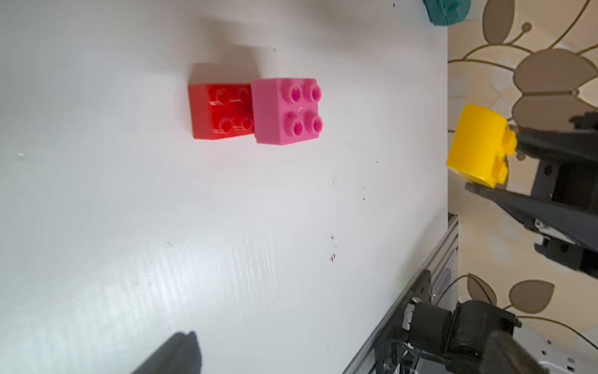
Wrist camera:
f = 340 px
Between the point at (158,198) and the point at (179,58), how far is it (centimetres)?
approx 7.8 cm
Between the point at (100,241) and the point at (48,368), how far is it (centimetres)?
approx 5.6 cm
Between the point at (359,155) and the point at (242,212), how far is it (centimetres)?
approx 17.0 cm
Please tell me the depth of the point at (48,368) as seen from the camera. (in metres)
Looks like 0.180 m.
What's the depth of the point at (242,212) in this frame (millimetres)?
It's roughly 257 mm from the lens.
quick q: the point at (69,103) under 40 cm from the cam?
Yes.
